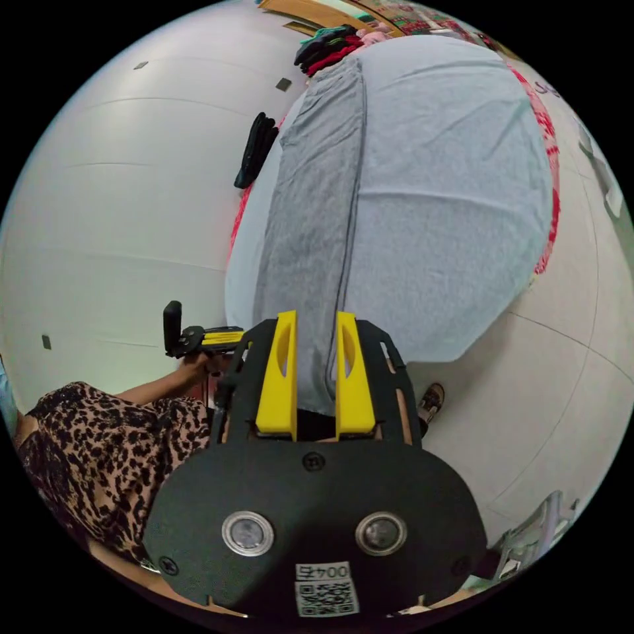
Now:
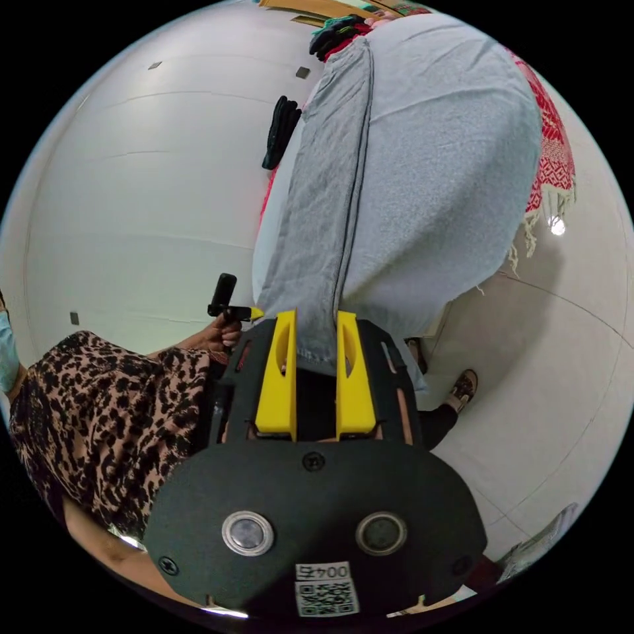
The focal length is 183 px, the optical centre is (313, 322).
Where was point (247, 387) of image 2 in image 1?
on the gripper
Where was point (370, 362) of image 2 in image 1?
on the gripper
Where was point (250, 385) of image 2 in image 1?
on the gripper
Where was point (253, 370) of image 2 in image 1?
on the gripper
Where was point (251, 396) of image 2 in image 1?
on the gripper
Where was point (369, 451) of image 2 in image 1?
on the gripper
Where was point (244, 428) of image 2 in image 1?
on the gripper
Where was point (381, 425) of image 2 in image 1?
on the gripper
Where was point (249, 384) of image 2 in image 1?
on the gripper
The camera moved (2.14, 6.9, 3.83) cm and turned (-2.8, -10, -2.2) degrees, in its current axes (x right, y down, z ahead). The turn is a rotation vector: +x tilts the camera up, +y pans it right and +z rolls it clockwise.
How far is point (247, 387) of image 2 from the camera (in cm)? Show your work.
Match in image 1: it moves with the camera, so can't triangulate
Depth ≈ 7.1 cm
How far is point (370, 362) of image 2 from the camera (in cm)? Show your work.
Match in image 1: it moves with the camera, so can't triangulate
Depth ≈ 8.2 cm
